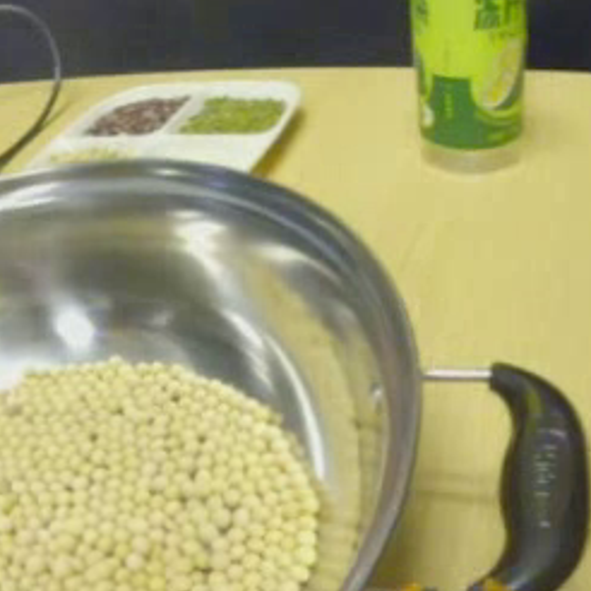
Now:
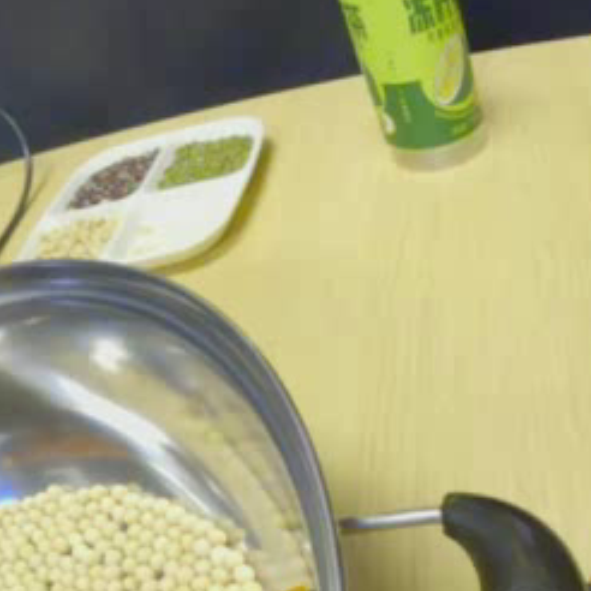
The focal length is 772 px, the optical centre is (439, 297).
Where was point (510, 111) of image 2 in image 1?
[549, 132]
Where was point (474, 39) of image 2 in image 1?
[531, 52]
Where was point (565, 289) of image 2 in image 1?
[570, 313]
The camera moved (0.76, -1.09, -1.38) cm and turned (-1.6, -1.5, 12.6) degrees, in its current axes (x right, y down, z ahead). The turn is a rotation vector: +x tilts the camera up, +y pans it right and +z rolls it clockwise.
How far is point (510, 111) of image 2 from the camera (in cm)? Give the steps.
In image 1: (549, 132)
Lens distortion: too large to triangulate
Depth: about 48.7 cm
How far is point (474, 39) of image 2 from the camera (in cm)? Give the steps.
In image 1: (531, 52)
Lens distortion: too large to triangulate
Depth: about 67.0 cm
